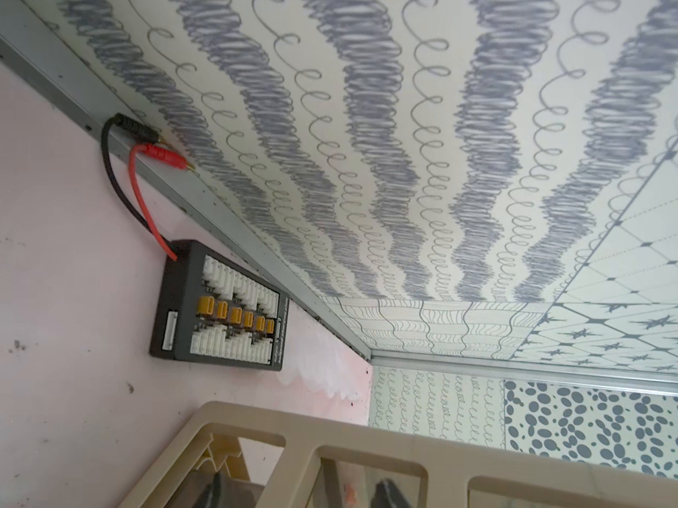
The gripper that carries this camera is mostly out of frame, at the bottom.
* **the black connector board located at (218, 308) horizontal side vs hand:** Left.
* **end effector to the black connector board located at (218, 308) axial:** 15 centimeters.
